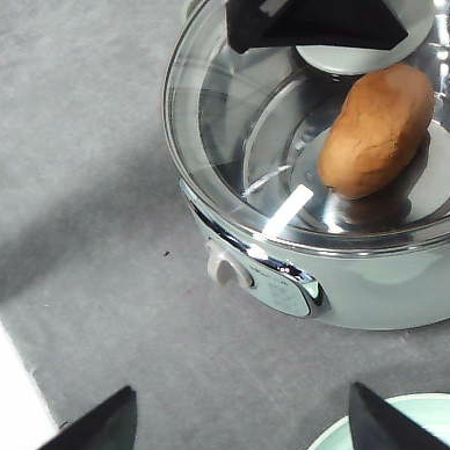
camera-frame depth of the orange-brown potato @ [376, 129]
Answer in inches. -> Approximately 12.5 in.
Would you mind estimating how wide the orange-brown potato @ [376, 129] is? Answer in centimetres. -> Approximately 5.5 cm.
